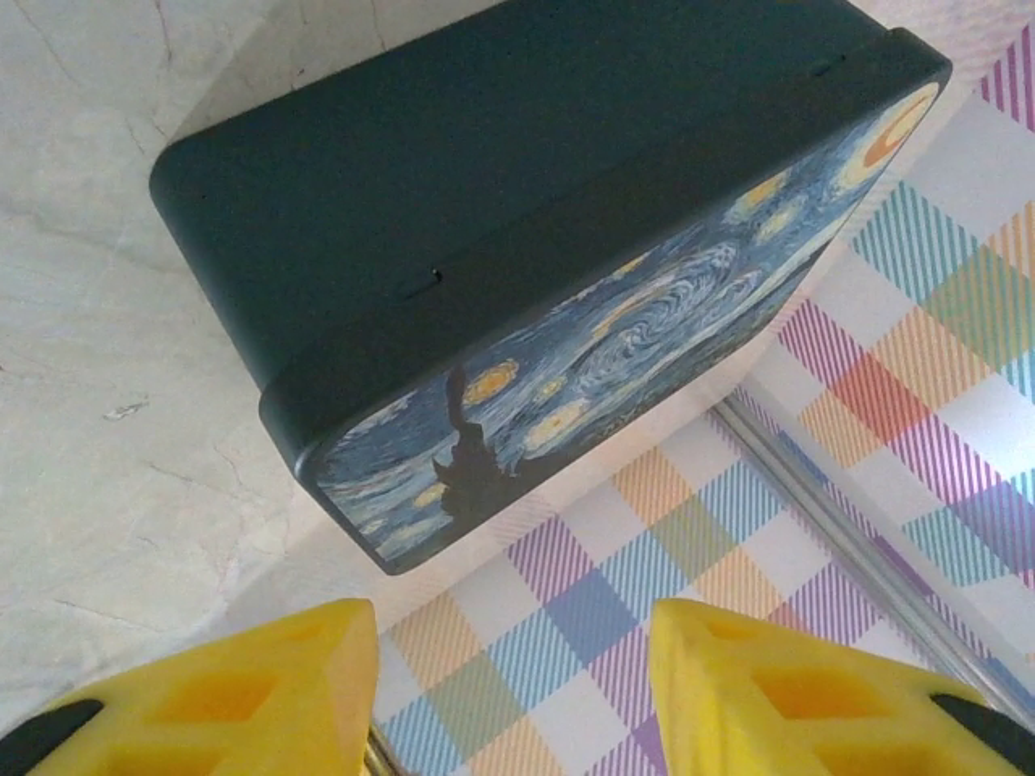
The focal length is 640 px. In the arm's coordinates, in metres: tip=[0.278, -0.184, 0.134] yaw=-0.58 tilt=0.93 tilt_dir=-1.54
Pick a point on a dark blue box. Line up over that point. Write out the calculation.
Dark blue box: pixel (536, 194)
Going straight down, the gripper lands at: (321, 364)
Offset right in the picture ≈ 0.053 m
Offset up in the picture ≈ 0.000 m
Picture right, in the arm's axes = (cos(yaw), sin(yaw)) = (cos(-0.58), sin(-0.58)) = (0.836, -0.548)
Picture up, in the arm's axes = (-sin(yaw), cos(yaw)) = (0.548, 0.836)
Move = offset right × picture right + offset up × picture up = 0.053 × (0.836, -0.548) + 0.000 × (0.548, 0.836) = (0.044, -0.029) m
New position = tip + move = (0.278, -0.184) + (0.044, -0.029) = (0.322, -0.213) m
Length of the move = √(0.044² + (-0.029)²) = 0.053 m
Already lined up (within 0.02 m)? 0.053 ≥ 0.02, so no
